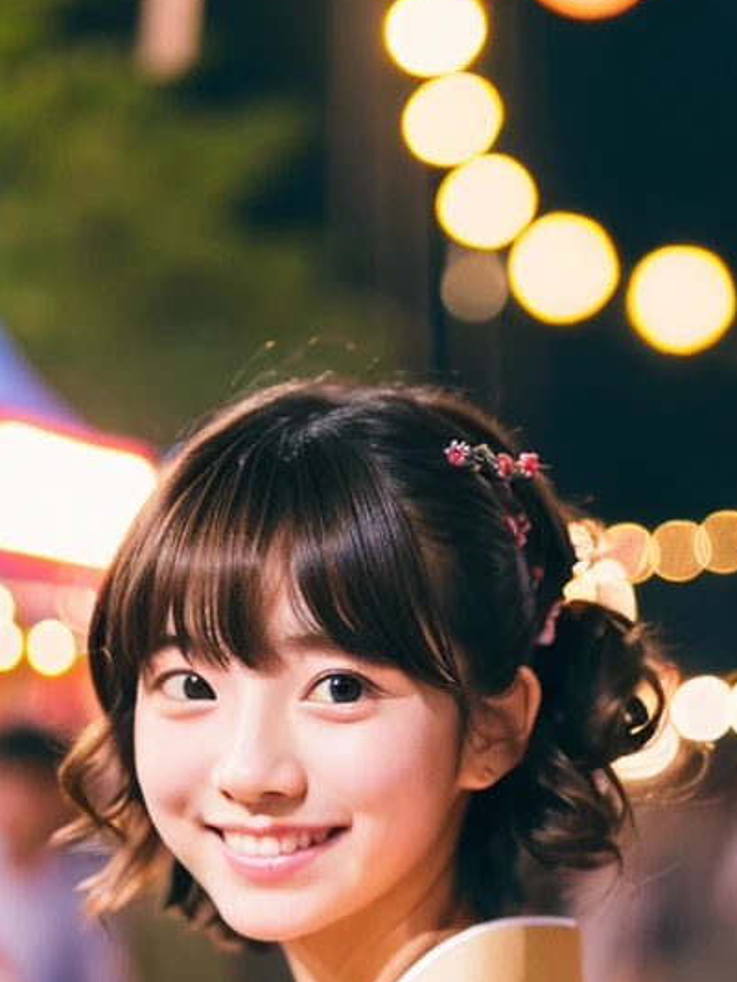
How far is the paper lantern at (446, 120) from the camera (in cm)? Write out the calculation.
Endpoints: (400, 121), (503, 121)
True size ≈ 23.9 cm
Size in pixels = 503 - 400 = 103 px
Focal length ≈ 1890 px
Depth = focal length × true size / size in pixels = 1890 × 23.9 / 103 = 438.6 cm
